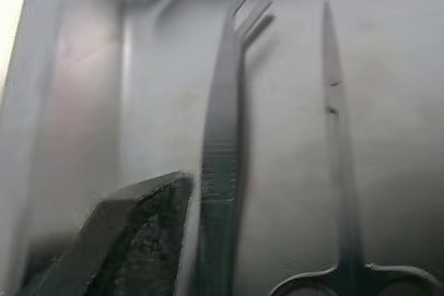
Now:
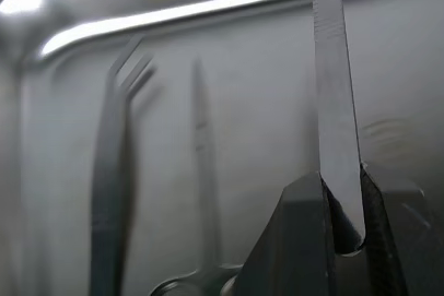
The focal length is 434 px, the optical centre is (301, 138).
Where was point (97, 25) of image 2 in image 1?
out of view
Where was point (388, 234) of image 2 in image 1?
on the gripper
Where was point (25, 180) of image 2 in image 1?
[126, 134]
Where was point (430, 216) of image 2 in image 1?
on the gripper
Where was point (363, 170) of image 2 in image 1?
on the gripper
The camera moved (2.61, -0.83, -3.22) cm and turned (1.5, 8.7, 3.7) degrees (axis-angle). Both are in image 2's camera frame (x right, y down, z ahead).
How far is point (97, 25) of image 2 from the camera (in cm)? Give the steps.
Match in image 1: out of view, so can't triangulate
Depth ≈ 17.1 cm
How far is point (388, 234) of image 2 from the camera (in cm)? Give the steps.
Match in image 1: it moves with the camera, so can't triangulate
Depth ≈ 7.1 cm
